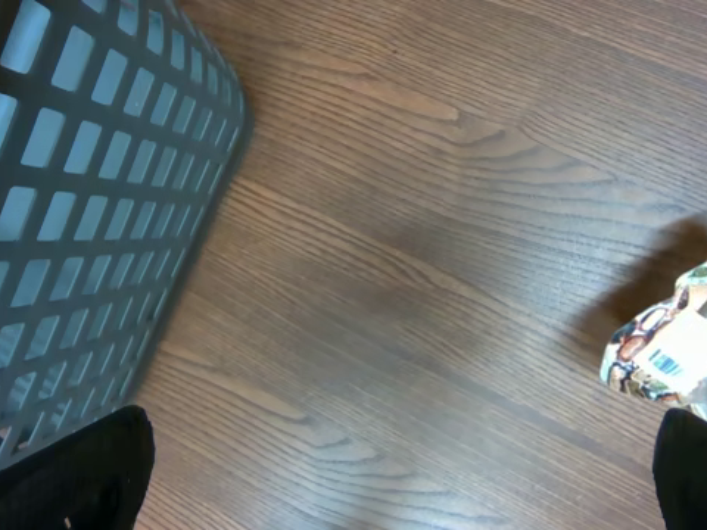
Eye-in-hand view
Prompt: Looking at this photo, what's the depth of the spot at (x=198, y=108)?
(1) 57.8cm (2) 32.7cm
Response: 2

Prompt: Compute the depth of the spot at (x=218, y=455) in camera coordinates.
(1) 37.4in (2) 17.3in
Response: 2

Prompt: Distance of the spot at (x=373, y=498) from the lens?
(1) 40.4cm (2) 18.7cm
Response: 1

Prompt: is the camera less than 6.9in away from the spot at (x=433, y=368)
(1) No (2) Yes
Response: 1

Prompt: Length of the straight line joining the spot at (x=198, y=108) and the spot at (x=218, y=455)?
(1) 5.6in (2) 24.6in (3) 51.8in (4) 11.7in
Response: 4

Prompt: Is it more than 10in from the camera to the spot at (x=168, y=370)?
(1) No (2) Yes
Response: 2

